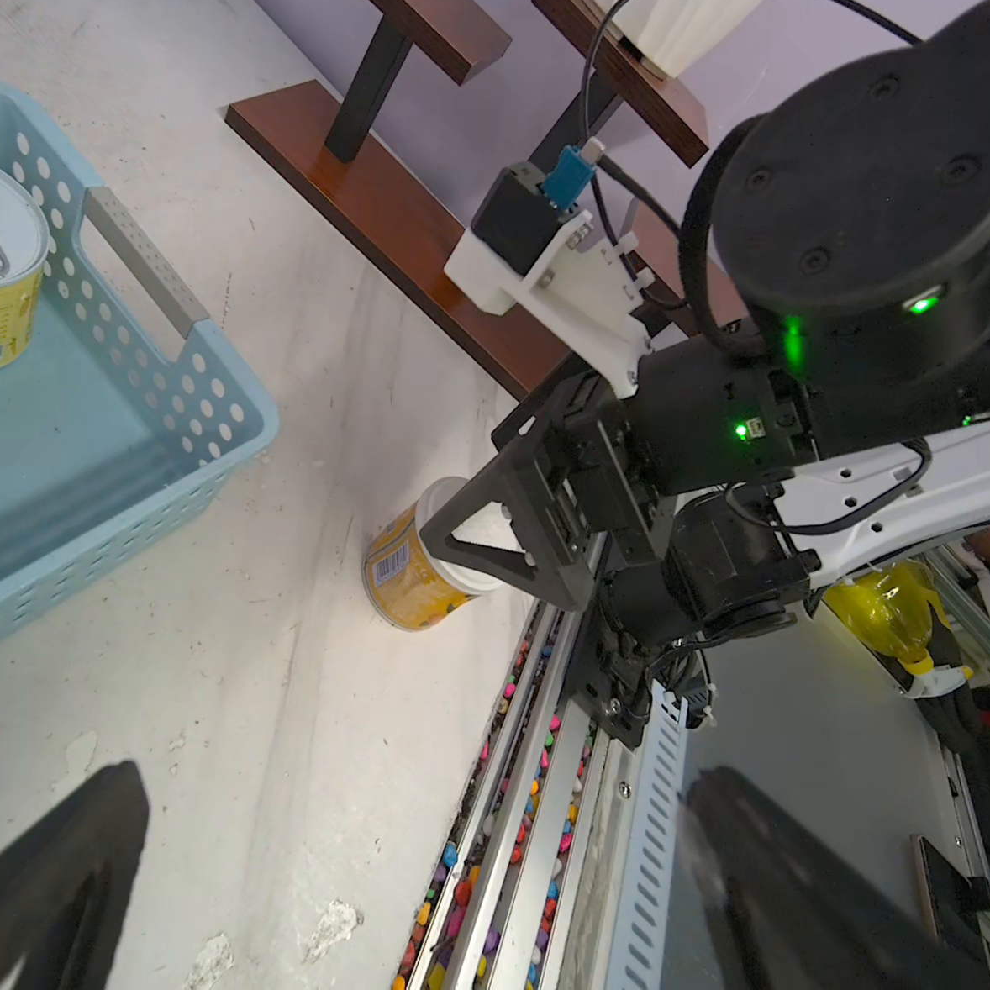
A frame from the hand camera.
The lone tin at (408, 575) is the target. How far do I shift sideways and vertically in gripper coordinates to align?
Go 8 mm to the left and 102 mm down.
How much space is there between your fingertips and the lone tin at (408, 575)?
I estimate 224 mm.
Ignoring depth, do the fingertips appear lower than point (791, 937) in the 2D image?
No.
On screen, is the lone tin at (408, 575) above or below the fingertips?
The lone tin at (408, 575) appears above the fingertips in the shot.
